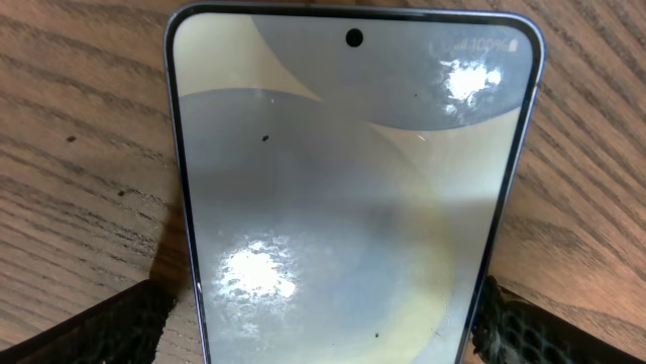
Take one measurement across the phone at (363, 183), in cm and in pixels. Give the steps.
Physical size ~ 8.0 cm
Edge pixels: (182, 183), (510, 183)
Size in pixels = 510 - 182 = 328 px
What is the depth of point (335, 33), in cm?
6.7
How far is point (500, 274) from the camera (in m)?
0.096
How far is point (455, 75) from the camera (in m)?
0.070
